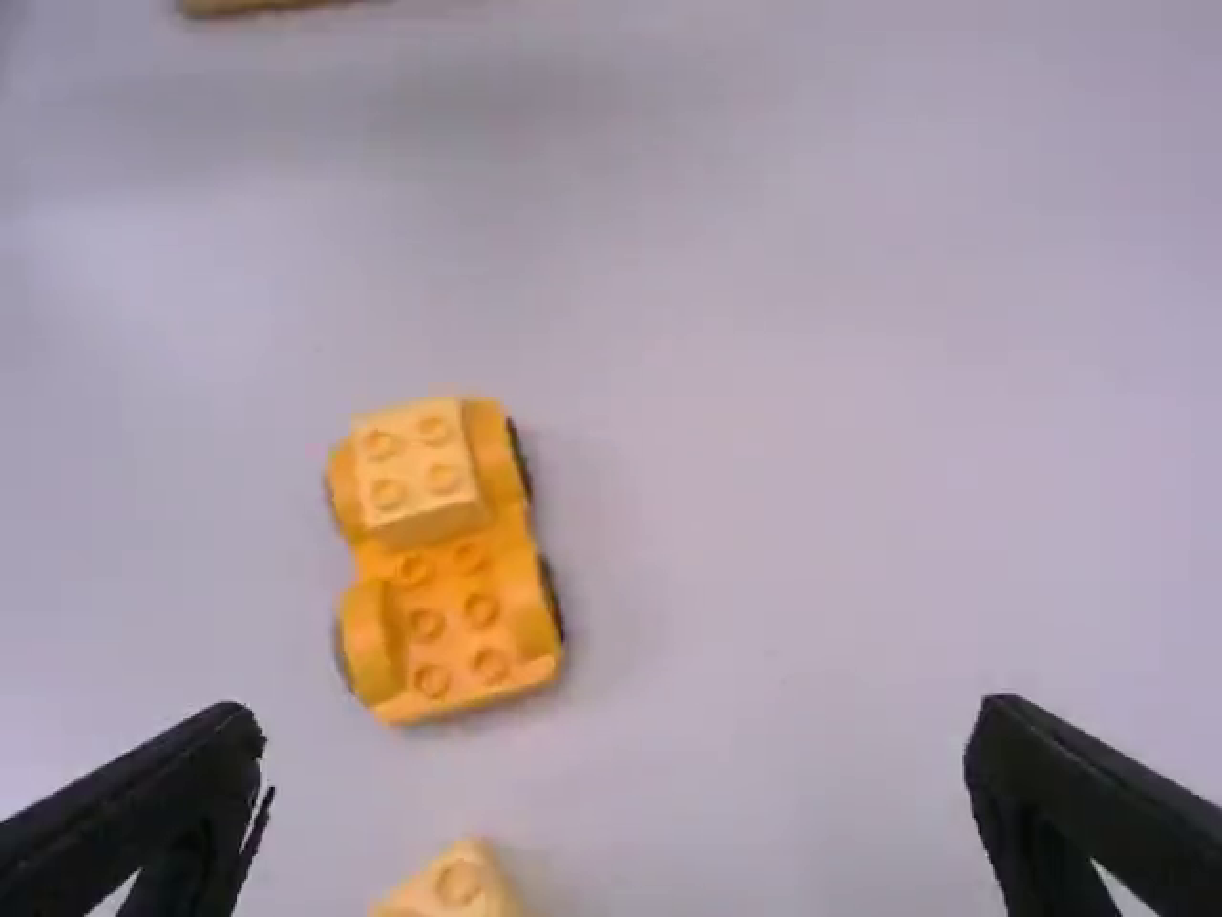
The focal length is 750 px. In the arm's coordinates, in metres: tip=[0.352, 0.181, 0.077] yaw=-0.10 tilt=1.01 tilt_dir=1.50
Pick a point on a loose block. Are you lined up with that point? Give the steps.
Loose block: at (457, 883)
Going straight down, the gripper lands at: (643, 838)
Error right in the image ≈ -0.045 m
Error up in the image ≈ -0.012 m
Image right, in the arm's axes = (cos(yaw), sin(yaw)) = (cos(-0.10), sin(-0.10)) = (0.995, -0.100)
Image up, in the arm's axes = (-sin(yaw), cos(yaw)) = (0.100, 0.995)
Move = error right × image right + error up × image up = -0.045 × (0.995, -0.100) + (-0.012) × (0.100, 0.995) = (-0.046, -0.007) m
New position = tip + move = (0.352, 0.181) + (-0.046, -0.007) = (0.306, 0.174) m
Length of the move = √((-0.046)² + (-0.007)²) = 0.047 m
Lined up (within 0.02 m)? 0.047 ≥ 0.02, so no
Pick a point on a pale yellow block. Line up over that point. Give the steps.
Pale yellow block: at (422, 467)
Going straight down, the gripper lands at: (643, 838)
Error right in the image ≈ -0.058 m
Error up in the image ≈ 0.090 m
Image right, in the arm's axes = (cos(yaw), sin(yaw)) = (cos(-0.10), sin(-0.10)) = (0.995, -0.100)
Image up, in the arm's axes = (-sin(yaw), cos(yaw)) = (0.100, 0.995)
Move = error right × image right + error up × image up = -0.058 × (0.995, -0.100) + 0.090 × (0.100, 0.995) = (-0.049, 0.095) m
New position = tip + move = (0.352, 0.181) + (-0.049, 0.095) = (0.303, 0.276) m
Length of the move = √((-0.049)² + 0.095²) = 0.107 m
Lined up already (within 0.02 m)? 0.107 ≥ 0.02, so no
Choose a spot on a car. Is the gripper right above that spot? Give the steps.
Car: at (457, 612)
Going straight down, the gripper lands at: (643, 838)
Error right in the image ≈ -0.050 m
Error up in the image ≈ 0.054 m
Image right, in the arm's axes = (cos(yaw), sin(yaw)) = (cos(-0.10), sin(-0.10)) = (0.995, -0.100)
Image up, in the arm's axes = (-sin(yaw), cos(yaw)) = (0.100, 0.995)
Move = error right × image right + error up × image up = -0.050 × (0.995, -0.100) + 0.054 × (0.100, 0.995) = (-0.044, 0.059) m
New position = tip + move = (0.352, 0.181) + (-0.044, 0.059) = (0.308, 0.240) m
Length of the move = √((-0.044)² + 0.059²) = 0.074 m
Lined up (within 0.02 m)? 0.074 ≥ 0.02, so no
